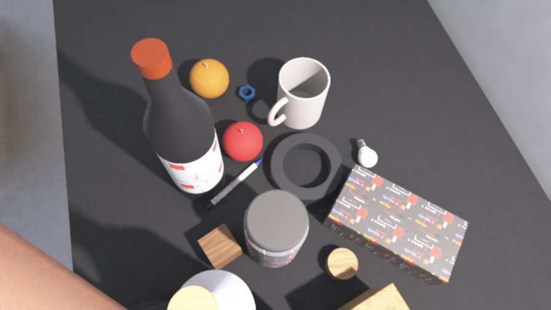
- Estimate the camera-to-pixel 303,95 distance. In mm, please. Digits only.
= 645
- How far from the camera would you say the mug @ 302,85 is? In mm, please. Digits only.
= 634
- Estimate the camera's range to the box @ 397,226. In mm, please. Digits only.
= 506
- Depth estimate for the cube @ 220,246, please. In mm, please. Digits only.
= 494
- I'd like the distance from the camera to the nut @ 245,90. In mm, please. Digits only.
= 640
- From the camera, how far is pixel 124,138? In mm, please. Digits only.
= 601
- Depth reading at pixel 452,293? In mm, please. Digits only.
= 523
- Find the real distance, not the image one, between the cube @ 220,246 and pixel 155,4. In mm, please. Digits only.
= 506
